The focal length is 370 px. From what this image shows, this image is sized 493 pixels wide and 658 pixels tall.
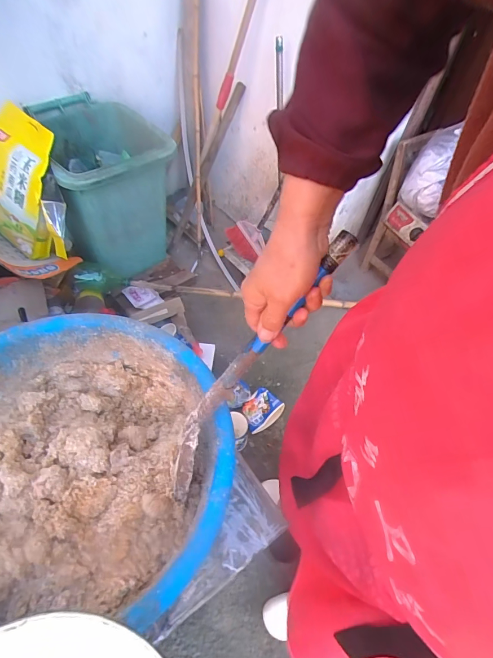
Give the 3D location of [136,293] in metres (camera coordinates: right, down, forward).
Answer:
(-0.407, -0.131, 1.373)

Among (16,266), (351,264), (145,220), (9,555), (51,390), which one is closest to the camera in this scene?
(9,555)

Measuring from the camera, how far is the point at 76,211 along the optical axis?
3.735ft

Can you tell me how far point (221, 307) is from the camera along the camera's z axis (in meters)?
1.525

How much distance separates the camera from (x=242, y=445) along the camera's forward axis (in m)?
1.213

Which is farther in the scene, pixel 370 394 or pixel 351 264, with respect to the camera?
pixel 351 264

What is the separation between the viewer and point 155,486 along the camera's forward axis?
0.422 metres

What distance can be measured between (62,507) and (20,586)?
0.076 meters

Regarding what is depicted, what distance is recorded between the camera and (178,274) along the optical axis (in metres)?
1.566

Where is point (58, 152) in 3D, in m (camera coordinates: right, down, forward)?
(-0.646, -0.607, 1.271)

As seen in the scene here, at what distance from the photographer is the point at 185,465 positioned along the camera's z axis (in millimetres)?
392

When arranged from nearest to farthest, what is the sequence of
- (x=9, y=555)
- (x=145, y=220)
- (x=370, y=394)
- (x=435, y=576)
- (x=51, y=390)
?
(x=435, y=576), (x=370, y=394), (x=9, y=555), (x=51, y=390), (x=145, y=220)

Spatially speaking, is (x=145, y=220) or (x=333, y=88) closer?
(x=333, y=88)

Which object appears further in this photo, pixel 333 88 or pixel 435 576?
pixel 333 88

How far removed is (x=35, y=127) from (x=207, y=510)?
1.099m

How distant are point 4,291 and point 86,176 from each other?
1.294 ft

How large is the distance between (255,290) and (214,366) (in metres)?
1.043

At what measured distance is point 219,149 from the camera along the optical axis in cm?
148.9

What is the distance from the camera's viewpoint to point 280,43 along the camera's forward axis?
3.755 ft

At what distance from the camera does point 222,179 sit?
1.653 m

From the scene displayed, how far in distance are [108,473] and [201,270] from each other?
1.276 meters

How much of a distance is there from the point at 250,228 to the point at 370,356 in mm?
1363

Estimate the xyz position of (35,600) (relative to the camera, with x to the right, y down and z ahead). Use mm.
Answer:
(-207, 266, 363)
